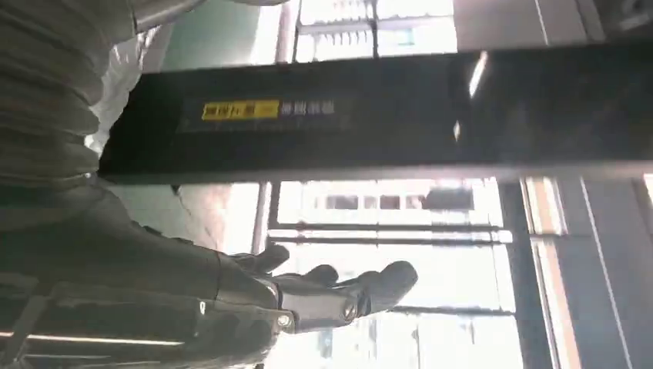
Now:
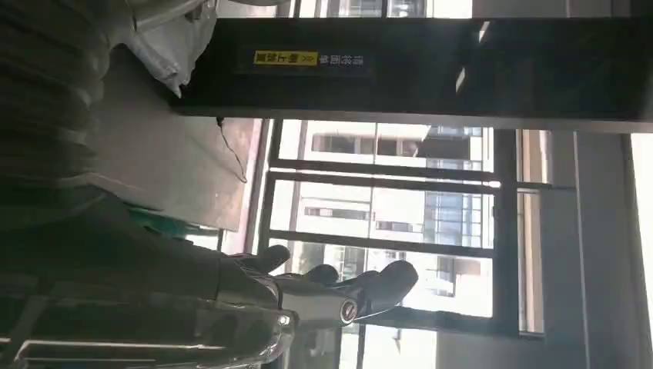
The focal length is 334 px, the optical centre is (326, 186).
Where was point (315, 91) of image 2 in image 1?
[276, 148]
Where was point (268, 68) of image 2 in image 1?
[219, 123]
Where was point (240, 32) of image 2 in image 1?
[189, 86]
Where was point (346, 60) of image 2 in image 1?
[313, 109]
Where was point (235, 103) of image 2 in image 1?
[181, 168]
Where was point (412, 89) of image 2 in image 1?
[396, 138]
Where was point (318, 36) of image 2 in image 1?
[274, 84]
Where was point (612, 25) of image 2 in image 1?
[634, 47]
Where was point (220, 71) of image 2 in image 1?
[163, 131]
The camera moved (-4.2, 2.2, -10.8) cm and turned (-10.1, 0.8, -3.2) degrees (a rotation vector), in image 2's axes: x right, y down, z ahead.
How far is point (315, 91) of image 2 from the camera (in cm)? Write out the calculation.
Match in image 1: (276, 148)
Lens distortion: small
Corrected for the turn = (276, 148) rotated by (10.1, -0.8, 3.2) degrees = (273, 83)
Parallax in x = 273 - 315 = -42 px
Pixels from centre = 273 - 326 = -53 px
Depth = (focal length * move right - pixels from centre * move ahead) / parallax = (334 * (-4.2) - (-53) * (-10.8)) / (-42) = (-1402.8 - 572.4) / (-42) = -1975.2 / (-42) = 47.0 cm
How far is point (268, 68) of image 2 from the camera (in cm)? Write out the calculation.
Match in image 1: (219, 123)
Lens distortion: small
Corrected for the turn = (219, 123) rotated by (10.1, -0.8, 3.2) degrees = (214, 52)
Parallax in x = 214 - 268 = -54 px
Pixels from centre = 214 - 326 = -112 px
Depth = (focal length * move right - pixels from centre * move ahead) / parallax = (334 * (-4.2) - (-112) * (-10.8)) / (-54) = (-1402.8 - 1209.6) / (-54) = -2612.4 / (-54) = 48.4 cm
